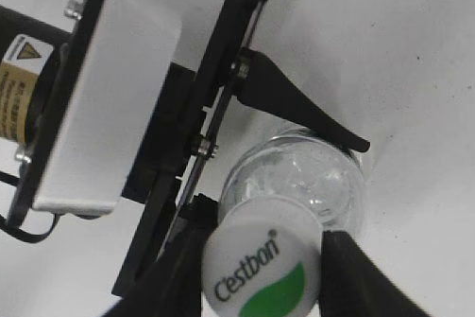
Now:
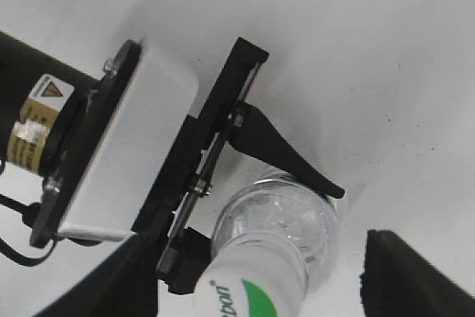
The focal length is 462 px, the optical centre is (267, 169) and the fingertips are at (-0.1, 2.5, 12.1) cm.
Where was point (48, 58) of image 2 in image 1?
[24, 17]
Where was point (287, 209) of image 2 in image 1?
[306, 169]
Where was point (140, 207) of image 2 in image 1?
[127, 173]
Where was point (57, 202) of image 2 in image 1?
[29, 174]
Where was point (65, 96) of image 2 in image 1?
[44, 56]
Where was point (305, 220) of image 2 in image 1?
[327, 181]
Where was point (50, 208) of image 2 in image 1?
[23, 181]
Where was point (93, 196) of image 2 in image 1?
[69, 164]
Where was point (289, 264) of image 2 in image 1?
[305, 229]
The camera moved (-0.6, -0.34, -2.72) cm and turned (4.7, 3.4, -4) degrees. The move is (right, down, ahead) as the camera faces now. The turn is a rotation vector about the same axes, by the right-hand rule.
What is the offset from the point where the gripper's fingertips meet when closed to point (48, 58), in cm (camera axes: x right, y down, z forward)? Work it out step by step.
Same point in image 1: (24, 17)
Lens distortion: small
With the camera's turn undone = (24, 17) rotated by (-4.7, -3.4, 4) degrees = (5, 36)
Parallax in x = 5 − 48 = -43 px
Pixels from centre = 5 − 267 = -262 px
Depth = (focal length × move right − pixels from centre × move ahead) / parallax = (462 × (-0.6) − (-262) × (-2.72)) / (-43) = (-277.2 − 712.64) / (-43) = -989.84 / (-43) = 23.0 cm
Right of the camera = (x − centre x) × depth / focal length = (48 − 267) × 23.0 / 462 = -10.9 cm
Down from the camera = (y − centre y) × depth / focal length = (58 − 169) × 23.0 / 462 = -5.5 cm
Offset = (right, down, depth) − fingertips = (-10.9, -5.5, 23.0) − (-0.1, 2.5, 12.1) = (-10.8, -8.0, 10.9) cm
Between the fingers? no
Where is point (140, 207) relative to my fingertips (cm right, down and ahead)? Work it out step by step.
Same point in image 1: (127, 173)
Lens distortion: small
With the camera's turn undone = (127, 173) rotated by (-4.7, -3.4, 4) degrees = (95, 200)
Parallax in x = 95 − 140 = -45 px
Pixels from centre = 95 − 267 = -172 px
Depth = (focal length × move right − pixels from centre × move ahead) / parallax = (462 × (-0.6) − (-172) × (-2.72)) / (-45) = (-277.2 − 467.84) / (-45) = -745.04 / (-45) = 16.6 cm
Right of the camera = (x − centre x) × depth / focal length = (140 − 267) × 16.6 / 462 = -4.6 cm
Down from the camera = (y − centre y) × depth / focal length = (207 − 169) × 16.6 / 462 = 1.4 cm
Offset = (right, down, depth) − fingertips = (-4.6, 1.4, 16.6) − (-0.1, 2.5, 12.1) = (-4.5, -1.1, 4.5) cm
Between the fingers? no
